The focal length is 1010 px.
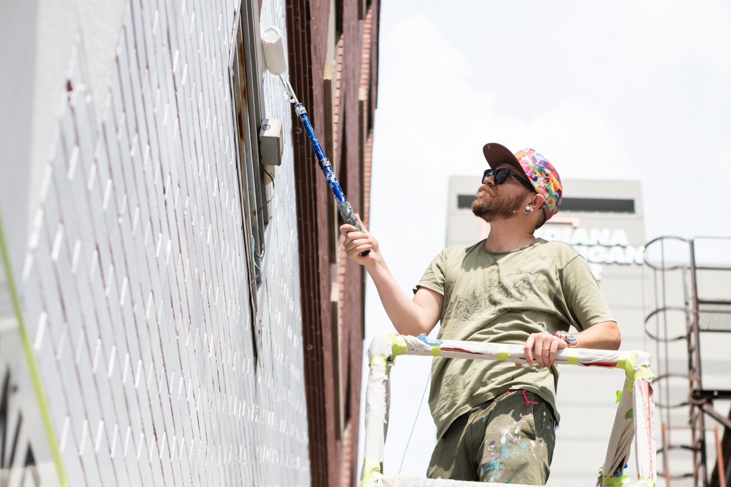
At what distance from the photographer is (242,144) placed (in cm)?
611

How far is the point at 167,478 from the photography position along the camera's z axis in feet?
13.9

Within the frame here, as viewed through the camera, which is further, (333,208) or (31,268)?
(333,208)

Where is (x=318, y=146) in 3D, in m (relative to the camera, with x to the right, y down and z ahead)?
(-0.26, -0.55, 5.67)

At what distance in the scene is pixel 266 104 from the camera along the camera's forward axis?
279 inches

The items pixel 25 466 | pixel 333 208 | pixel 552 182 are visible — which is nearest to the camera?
pixel 25 466

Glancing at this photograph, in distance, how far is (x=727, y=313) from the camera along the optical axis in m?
18.4

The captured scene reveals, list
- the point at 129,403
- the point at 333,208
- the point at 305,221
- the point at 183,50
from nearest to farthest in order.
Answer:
the point at 129,403
the point at 183,50
the point at 305,221
the point at 333,208

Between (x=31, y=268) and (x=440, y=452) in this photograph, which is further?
(x=440, y=452)

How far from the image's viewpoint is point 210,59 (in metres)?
4.96

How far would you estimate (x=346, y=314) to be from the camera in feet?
57.4

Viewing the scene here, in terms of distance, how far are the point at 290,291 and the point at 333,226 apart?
324 centimetres

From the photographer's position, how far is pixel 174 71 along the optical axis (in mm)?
4136

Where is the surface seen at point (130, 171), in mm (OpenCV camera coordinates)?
(-808, -250, 3479)

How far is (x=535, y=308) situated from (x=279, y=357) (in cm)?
437

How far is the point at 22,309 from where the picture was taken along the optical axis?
2.46 meters

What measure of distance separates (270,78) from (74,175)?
4618 millimetres

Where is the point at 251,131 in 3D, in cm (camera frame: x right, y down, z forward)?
(-73, -72, 648)

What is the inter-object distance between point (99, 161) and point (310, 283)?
25.2ft

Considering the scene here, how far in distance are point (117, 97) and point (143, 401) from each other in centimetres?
118

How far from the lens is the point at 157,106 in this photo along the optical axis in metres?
3.86

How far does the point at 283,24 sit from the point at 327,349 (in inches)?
203

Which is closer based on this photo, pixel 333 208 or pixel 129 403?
pixel 129 403
